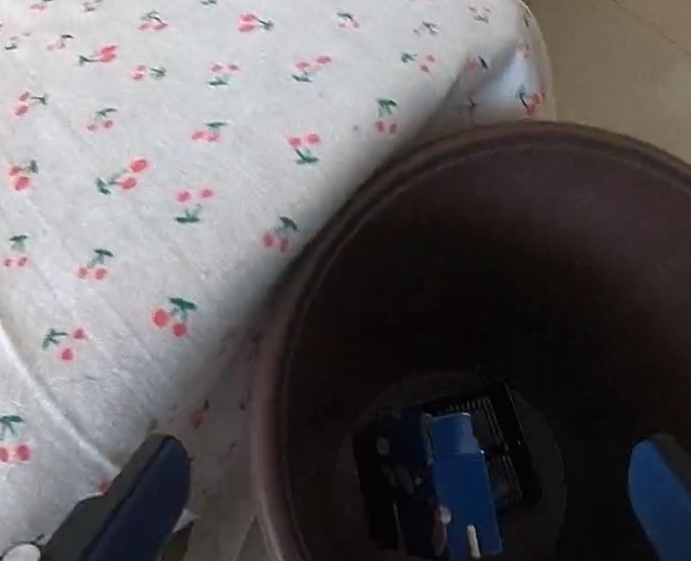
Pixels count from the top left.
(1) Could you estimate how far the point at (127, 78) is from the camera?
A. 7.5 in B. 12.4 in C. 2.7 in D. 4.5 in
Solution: A.
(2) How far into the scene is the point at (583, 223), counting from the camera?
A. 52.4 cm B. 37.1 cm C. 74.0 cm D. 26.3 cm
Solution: D.
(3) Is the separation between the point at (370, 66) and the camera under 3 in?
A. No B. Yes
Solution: A.
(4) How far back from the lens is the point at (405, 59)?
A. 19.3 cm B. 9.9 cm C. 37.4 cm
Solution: A.
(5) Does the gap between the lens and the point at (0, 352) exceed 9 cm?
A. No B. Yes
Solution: B.
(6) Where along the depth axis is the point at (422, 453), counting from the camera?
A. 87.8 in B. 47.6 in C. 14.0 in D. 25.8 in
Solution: C.
